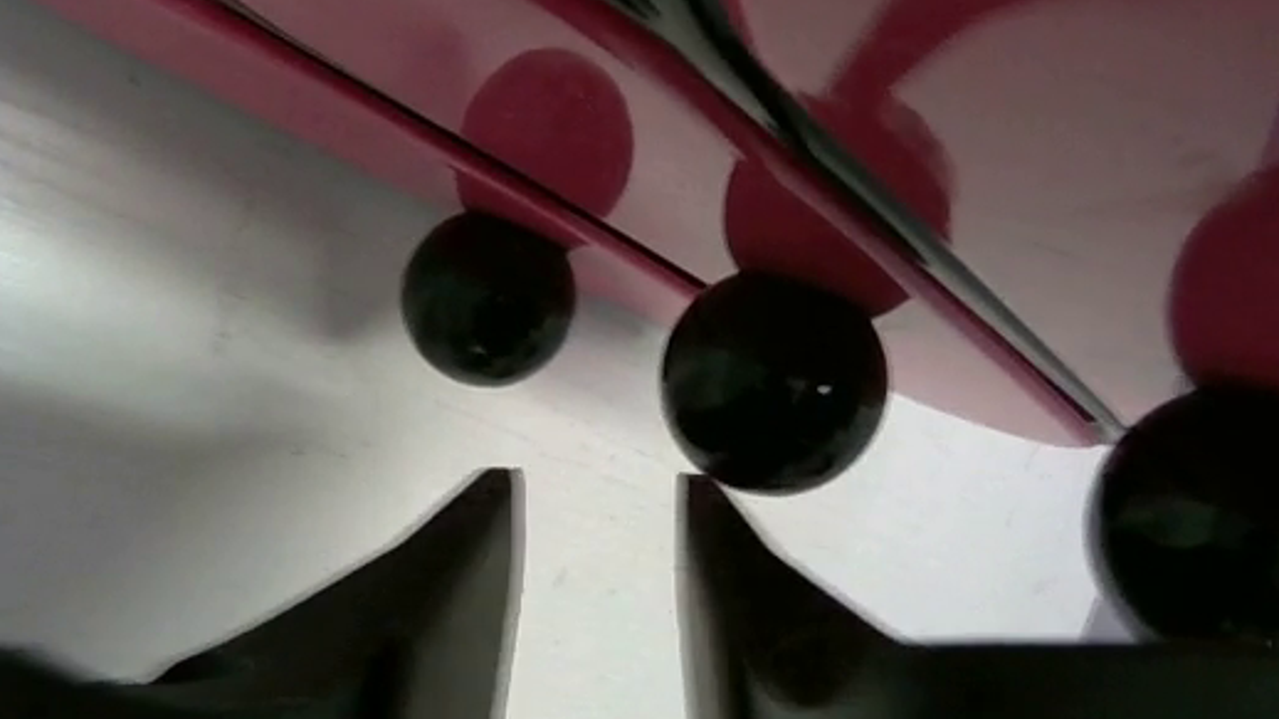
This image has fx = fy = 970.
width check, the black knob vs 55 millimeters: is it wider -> No.
